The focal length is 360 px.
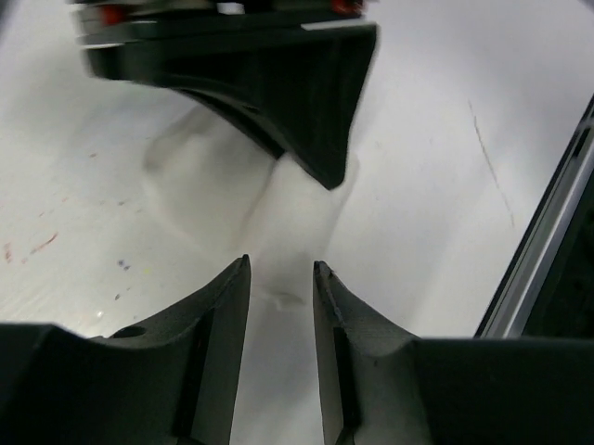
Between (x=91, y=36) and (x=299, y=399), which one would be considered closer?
(x=91, y=36)

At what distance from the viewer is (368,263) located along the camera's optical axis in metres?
0.216

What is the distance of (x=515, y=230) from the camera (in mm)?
251

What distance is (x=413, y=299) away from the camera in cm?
21.6

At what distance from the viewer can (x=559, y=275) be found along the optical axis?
0.782ft

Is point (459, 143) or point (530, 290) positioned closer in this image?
point (530, 290)

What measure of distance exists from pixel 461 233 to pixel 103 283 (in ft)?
0.705

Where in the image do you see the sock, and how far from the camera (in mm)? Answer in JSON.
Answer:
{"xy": [297, 213], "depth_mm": 197}

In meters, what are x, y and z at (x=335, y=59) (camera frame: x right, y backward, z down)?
(0.016, -0.148, -0.068)

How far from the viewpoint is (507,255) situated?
0.243m

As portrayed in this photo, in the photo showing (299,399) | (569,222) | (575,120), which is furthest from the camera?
(575,120)

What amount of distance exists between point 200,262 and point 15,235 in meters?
0.089

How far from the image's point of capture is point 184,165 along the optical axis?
206 millimetres

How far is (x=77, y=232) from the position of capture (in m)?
0.182

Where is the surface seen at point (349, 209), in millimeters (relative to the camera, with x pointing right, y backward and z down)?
(33, -224, -10)

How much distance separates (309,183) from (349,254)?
5.1cm

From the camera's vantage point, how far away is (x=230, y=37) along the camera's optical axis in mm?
107

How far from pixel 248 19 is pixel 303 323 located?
5.72 inches
